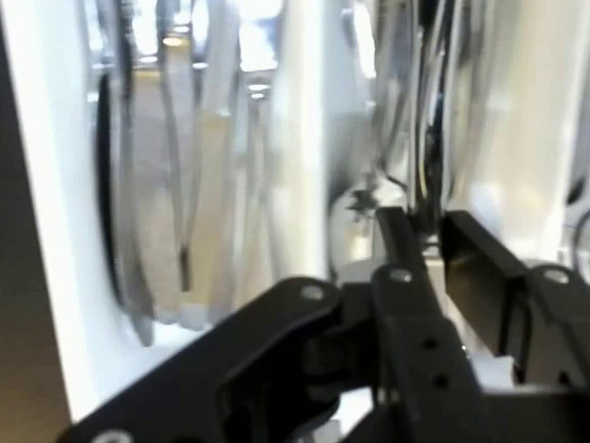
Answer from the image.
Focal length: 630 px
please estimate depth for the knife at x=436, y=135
0.256 m

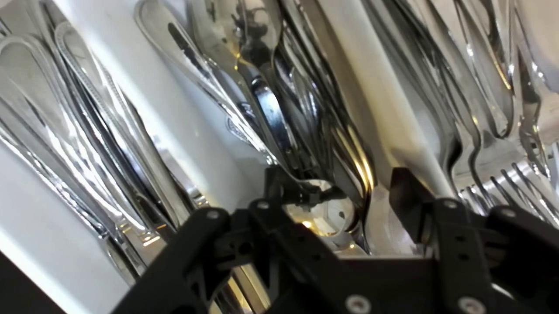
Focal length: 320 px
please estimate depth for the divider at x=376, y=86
0.143 m

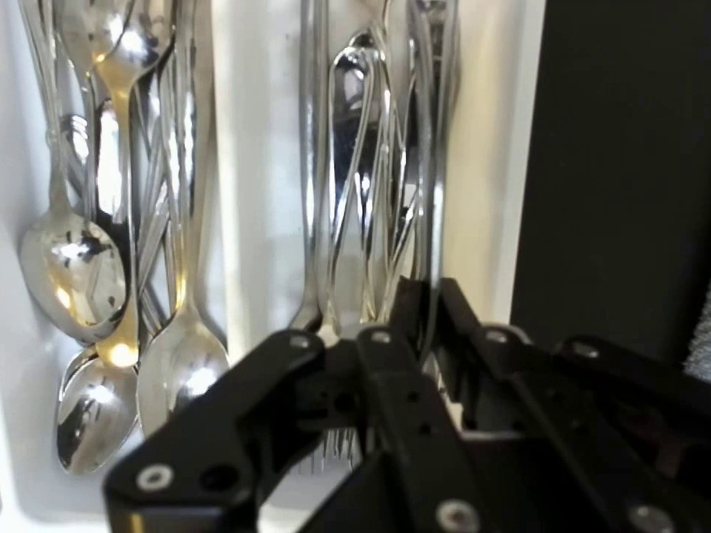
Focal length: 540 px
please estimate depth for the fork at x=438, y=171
0.213 m

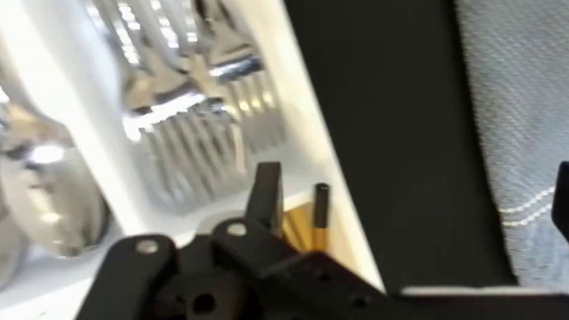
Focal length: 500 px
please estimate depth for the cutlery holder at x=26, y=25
0.205 m

